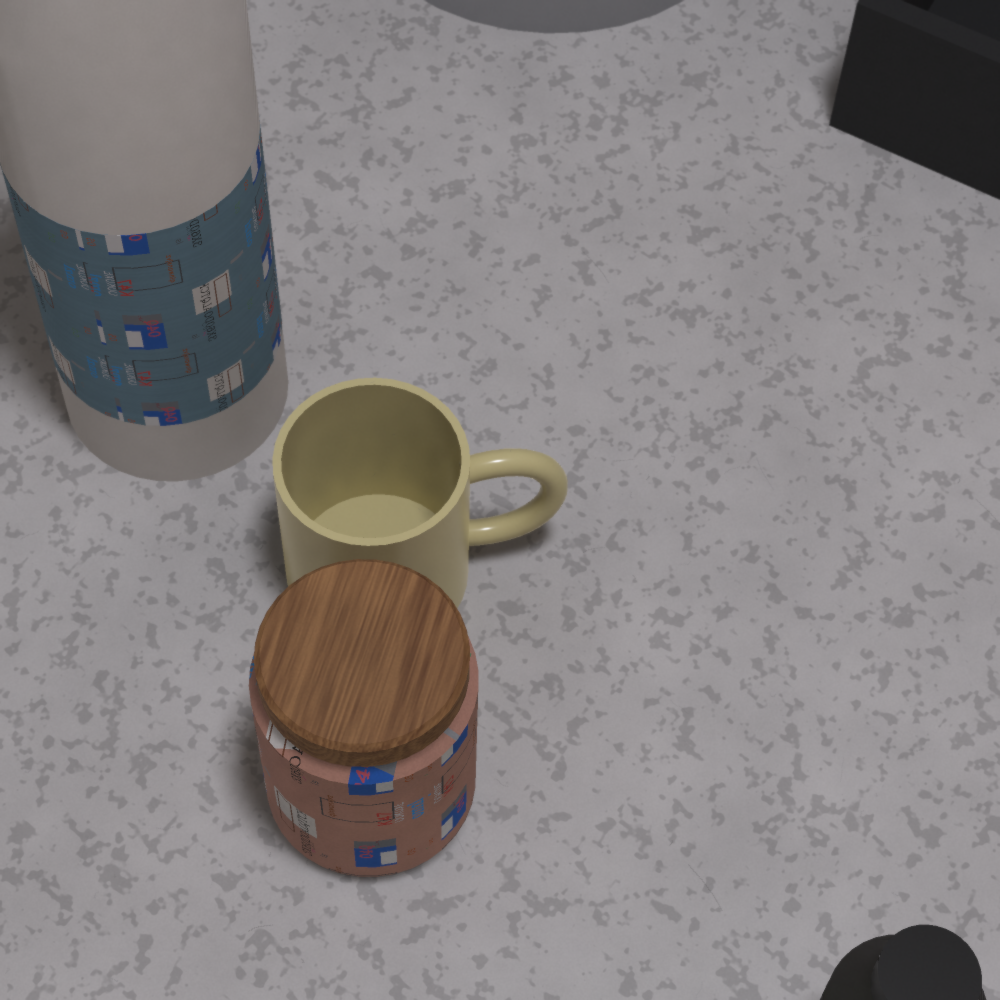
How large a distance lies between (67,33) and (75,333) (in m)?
0.156

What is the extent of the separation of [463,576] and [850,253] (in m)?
0.229

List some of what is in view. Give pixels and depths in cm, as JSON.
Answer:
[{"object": "mug", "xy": [394, 483], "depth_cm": 83.6}]

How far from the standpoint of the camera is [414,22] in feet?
3.194

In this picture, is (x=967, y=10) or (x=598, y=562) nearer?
(x=598, y=562)

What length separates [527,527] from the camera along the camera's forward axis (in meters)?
0.813

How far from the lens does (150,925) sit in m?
0.759

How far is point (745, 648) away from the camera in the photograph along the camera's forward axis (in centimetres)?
81.8

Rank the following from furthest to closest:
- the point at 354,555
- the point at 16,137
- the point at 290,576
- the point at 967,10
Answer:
the point at 967,10
the point at 290,576
the point at 354,555
the point at 16,137

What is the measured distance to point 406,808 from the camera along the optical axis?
718 millimetres

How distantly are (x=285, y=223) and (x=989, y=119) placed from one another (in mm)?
292

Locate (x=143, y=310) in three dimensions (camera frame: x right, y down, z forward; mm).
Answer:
(-122, -65, 753)

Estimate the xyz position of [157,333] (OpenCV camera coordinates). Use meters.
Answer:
(-0.119, -0.058, 0.765)

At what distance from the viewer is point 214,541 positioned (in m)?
0.837

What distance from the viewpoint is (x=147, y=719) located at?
798 mm

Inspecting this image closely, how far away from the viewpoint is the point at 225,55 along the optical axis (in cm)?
67.7

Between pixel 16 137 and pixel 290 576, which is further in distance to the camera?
pixel 290 576

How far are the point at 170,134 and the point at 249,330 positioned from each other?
0.125m
